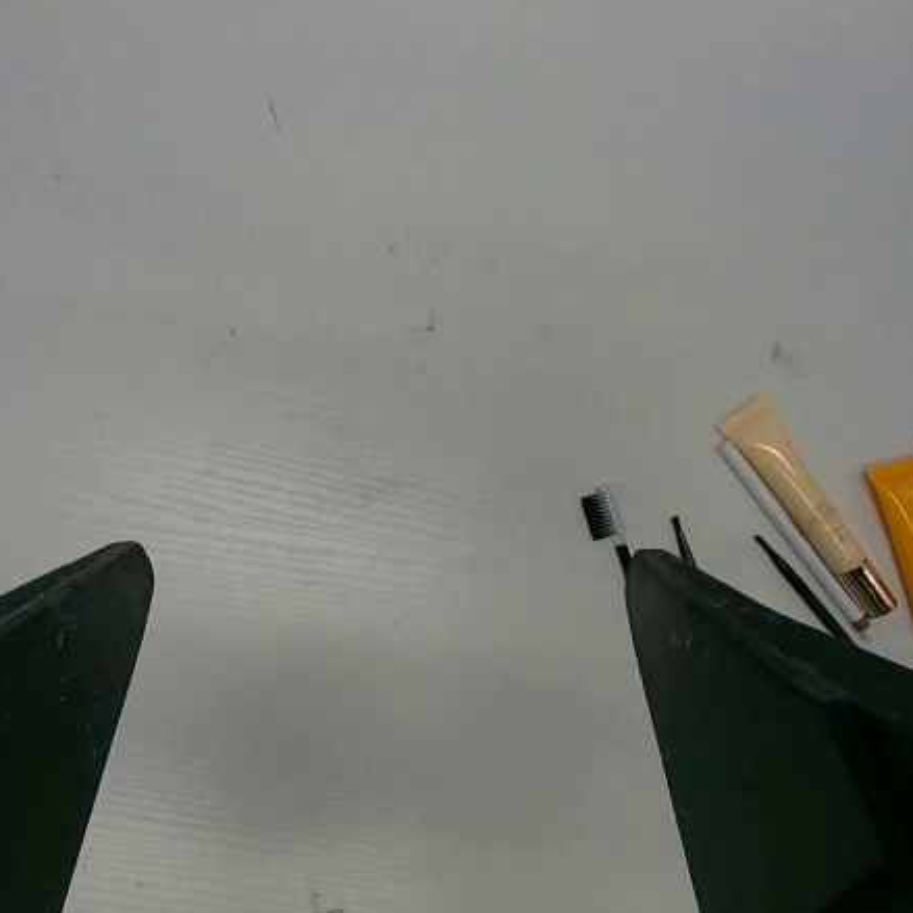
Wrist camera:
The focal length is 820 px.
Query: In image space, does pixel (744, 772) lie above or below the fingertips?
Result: below
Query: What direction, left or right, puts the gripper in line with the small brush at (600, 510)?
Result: right
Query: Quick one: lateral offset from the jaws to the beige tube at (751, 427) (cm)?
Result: right by 17.6cm
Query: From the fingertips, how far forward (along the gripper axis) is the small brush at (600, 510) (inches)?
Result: 6.2in
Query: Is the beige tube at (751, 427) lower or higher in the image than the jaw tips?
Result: higher
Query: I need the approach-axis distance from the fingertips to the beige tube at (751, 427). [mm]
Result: 201mm
